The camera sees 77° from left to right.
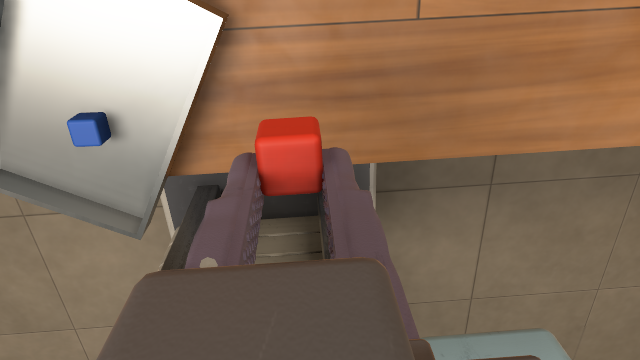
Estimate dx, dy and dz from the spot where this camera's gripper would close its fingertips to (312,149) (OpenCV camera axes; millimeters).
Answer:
(9, -6, -25)

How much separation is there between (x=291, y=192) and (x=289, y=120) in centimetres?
2.8

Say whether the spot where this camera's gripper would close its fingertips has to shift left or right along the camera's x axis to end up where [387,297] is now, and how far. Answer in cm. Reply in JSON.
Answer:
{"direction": "right", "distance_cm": 1.9}

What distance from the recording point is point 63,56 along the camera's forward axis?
1.083 ft

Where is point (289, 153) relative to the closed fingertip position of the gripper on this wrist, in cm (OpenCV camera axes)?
(0.1, -0.5, -2.5)

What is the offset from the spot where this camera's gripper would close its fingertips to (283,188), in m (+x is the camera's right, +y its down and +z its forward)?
(-0.002, 0.008, -0.018)

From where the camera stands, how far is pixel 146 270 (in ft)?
4.605

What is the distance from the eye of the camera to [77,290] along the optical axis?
4.678 feet

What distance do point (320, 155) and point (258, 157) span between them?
0.022m

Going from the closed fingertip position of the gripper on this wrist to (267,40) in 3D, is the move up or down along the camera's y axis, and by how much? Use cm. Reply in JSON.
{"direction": "up", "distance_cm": 11.2}

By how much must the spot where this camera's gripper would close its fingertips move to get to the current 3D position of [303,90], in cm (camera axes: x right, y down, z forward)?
(-0.3, -7.5, 19.0)

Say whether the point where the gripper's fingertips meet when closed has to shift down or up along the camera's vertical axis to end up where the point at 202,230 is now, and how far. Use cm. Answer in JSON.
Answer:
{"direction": "down", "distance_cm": 1.9}

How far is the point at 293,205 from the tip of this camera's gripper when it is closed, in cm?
89.8

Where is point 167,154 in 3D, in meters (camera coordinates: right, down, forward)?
(-0.131, -0.022, 0.347)

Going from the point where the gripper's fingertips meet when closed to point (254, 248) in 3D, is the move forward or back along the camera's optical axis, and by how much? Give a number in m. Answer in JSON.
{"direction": "back", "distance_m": 0.039}

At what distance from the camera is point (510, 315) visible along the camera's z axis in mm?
1610

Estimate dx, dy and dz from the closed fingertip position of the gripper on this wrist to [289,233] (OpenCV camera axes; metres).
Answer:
(-0.065, 0.138, 0.842)

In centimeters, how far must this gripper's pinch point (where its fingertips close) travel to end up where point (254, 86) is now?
20.7

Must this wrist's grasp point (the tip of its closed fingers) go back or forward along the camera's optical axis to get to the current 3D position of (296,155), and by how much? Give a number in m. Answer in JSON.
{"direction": "back", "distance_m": 0.024}
